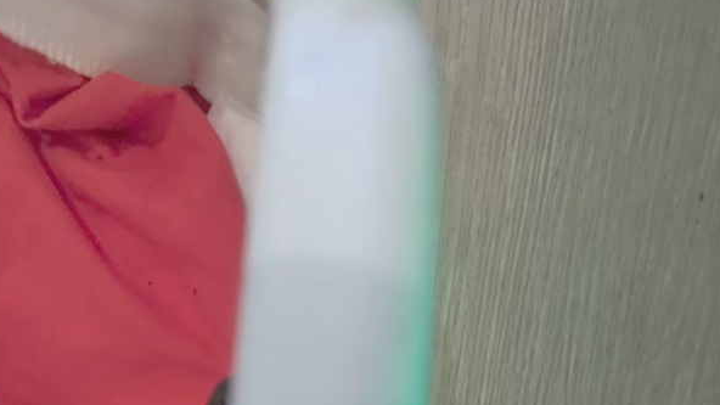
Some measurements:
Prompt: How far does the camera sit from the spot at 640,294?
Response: roughly 11.1 inches

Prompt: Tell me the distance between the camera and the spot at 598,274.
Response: roughly 10.9 inches

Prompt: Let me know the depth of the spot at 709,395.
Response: roughly 11.5 inches

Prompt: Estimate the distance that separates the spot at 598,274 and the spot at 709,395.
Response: roughly 3.3 inches

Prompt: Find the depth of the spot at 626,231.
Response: roughly 10.9 inches

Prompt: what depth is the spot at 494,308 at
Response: roughly 11.1 inches

